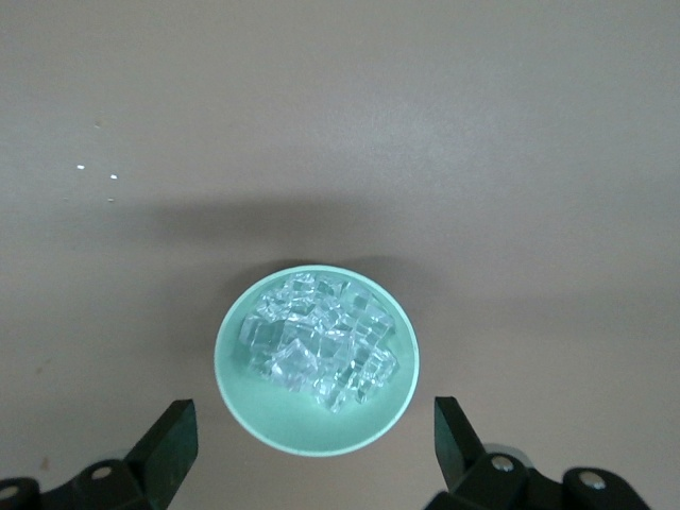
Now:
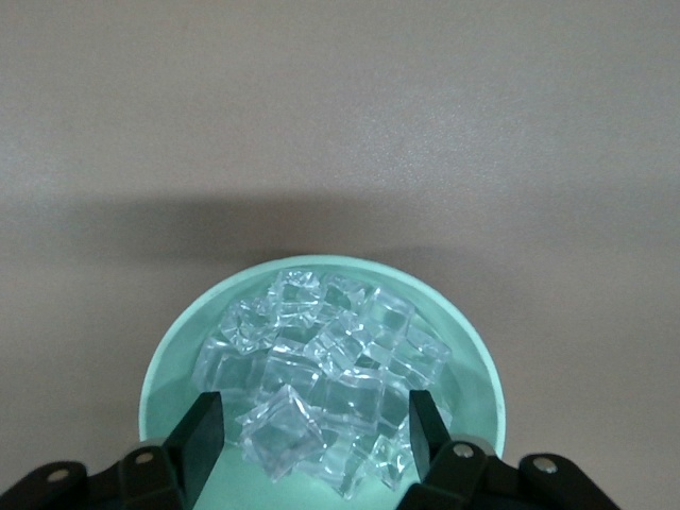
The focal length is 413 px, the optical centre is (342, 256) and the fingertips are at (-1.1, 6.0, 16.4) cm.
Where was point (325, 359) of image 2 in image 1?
[318, 324]
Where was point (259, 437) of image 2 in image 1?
[281, 366]
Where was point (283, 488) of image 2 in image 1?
[294, 405]
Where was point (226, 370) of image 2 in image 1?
[260, 332]
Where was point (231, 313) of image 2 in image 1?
[262, 299]
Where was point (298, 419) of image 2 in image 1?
[303, 358]
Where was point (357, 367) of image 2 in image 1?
[338, 329]
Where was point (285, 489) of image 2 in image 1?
[296, 406]
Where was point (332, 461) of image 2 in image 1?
[323, 387]
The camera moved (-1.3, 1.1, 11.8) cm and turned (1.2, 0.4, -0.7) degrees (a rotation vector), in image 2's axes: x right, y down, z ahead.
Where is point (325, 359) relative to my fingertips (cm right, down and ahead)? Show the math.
Same point in image 1: (318, 324)
Lens distortion: small
Without the rotation = (318, 324) rotated by (-1.2, -0.4, 0.7) degrees = (314, 333)
Parallax in y = 333 - 359 = -26 px
Pixels from centre = 333 - 256 = 77 px
Depth = (focal length · move down - pixels from centre · move ahead) / parallax = (413 · 1.1 - 77 · 11.8) / (-26) = (454.3 - 908.6) / (-26) = -454.3 / (-26) = 17.5 cm
Right of the camera = (x - centre x) · depth / focal length = (325 - 342) · 17.5 / 413 = -0.7 cm
Down from the camera = (y - centre y) · depth / focal length = (359 - 256) · 17.5 / 413 = 4.4 cm
Offset = (right, down, depth) - fingertips = (-0.7, 4.4, 17.5) - (-1.1, 6.0, 16.4) = (0.4, -1.6, 1.1) cm
Between the fingers? maybe
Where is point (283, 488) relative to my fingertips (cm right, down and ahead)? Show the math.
Same point in image 1: (294, 405)
Lens distortion: small
Without the rotation = (294, 405) rotated by (-1.2, -0.4, 0.7) degrees = (289, 414)
Parallax in y = 414 - 488 = -74 px
Pixels from centre = 414 - 256 = 158 px
Depth = (focal length · move down - pixels from centre · move ahead) / parallax = (413 · 1.1 - 158 · 11.8) / (-74) = (454.3 - 1864.4) / (-74) = -1410.1 / (-74) = 19.1 cm
Right of the camera = (x - centre x) · depth / focal length = (283 - 342) · 19.1 / 413 = -2.7 cm
Down from the camera = (y - centre y) · depth / focal length = (488 - 256) · 19.1 / 413 = 10.7 cm
Offset = (right, down, depth) - fingertips = (-2.7, 10.7, 19.1) - (-1.1, 6.0, 16.4) = (-1.6, 4.7, 2.7) cm
Between the fingers? no
